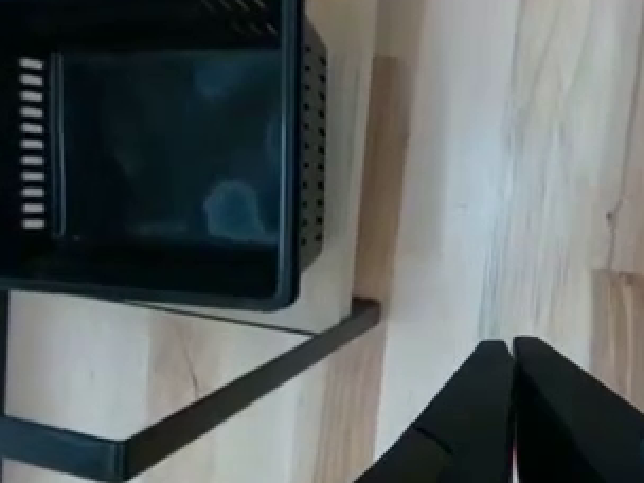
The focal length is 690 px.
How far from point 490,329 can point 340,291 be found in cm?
7.5

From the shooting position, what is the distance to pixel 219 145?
1.031ft

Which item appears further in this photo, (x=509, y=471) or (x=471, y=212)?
(x=471, y=212)

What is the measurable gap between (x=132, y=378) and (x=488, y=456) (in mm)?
355

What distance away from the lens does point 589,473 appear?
62 millimetres

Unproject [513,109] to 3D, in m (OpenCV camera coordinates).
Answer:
(0.087, -0.060, 0.301)

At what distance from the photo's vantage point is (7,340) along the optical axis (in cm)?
42.8

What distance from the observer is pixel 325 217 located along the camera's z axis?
0.291 meters

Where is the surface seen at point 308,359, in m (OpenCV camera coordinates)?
(-0.004, 0.046, 0.272)

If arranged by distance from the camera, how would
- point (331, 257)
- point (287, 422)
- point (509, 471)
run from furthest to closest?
1. point (287, 422)
2. point (331, 257)
3. point (509, 471)

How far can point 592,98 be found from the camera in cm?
28.6

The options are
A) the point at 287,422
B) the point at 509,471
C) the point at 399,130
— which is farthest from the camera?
the point at 287,422

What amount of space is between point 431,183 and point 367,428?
12.6 cm

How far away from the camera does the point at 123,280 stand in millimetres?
282

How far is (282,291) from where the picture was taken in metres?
0.235

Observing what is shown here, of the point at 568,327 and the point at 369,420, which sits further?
the point at 369,420

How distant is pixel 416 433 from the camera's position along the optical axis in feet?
0.235

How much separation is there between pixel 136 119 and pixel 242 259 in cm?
8.4

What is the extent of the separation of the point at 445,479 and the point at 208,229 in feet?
0.885

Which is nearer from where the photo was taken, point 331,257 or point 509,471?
point 509,471

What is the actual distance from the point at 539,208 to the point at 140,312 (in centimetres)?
22.0

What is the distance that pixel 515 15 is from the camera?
29.8 cm

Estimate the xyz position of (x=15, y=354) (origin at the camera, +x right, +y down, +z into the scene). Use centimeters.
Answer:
(-17.2, 6.5, 42.7)
